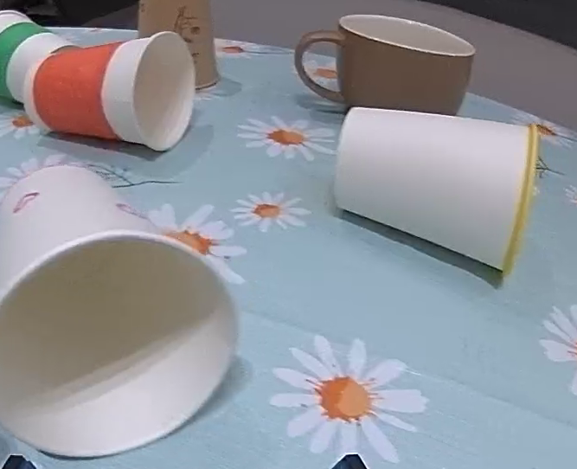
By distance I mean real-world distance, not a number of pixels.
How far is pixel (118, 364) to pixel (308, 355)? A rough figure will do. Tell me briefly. 3in
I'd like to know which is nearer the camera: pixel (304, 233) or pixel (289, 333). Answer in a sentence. Pixel (289, 333) is nearer the lens.
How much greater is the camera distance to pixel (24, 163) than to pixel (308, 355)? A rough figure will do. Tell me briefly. by 4in
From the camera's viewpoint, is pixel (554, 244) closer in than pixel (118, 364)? No
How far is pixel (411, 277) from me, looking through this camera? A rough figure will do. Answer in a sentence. Pixel (411, 277) sits about 10in away.
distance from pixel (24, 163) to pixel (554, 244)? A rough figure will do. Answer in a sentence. My estimate is 13in.
